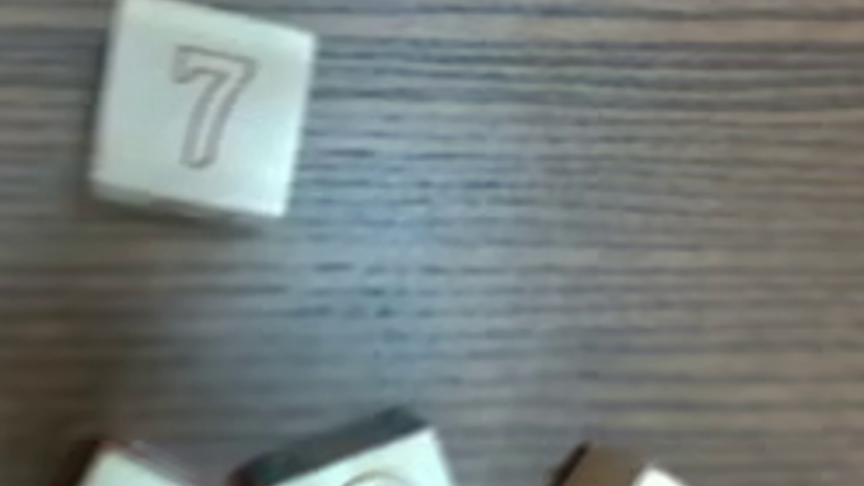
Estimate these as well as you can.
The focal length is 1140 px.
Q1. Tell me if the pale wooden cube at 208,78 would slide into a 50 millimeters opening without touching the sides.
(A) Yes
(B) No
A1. (A)

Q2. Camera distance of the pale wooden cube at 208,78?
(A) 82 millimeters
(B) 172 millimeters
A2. (B)

